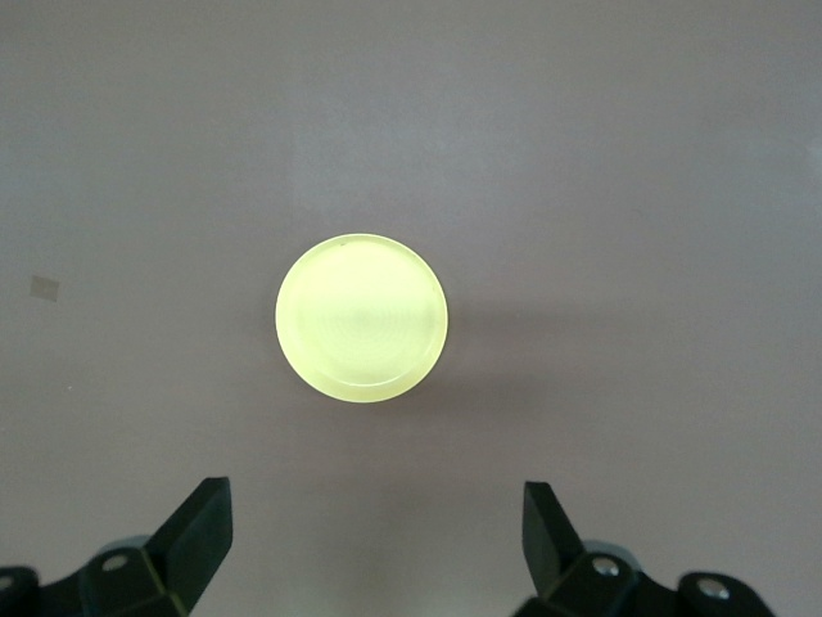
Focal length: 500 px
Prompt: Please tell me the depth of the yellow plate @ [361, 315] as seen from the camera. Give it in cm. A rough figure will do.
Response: Approx. 55 cm.

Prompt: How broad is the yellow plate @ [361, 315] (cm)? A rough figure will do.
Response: Approx. 19 cm.

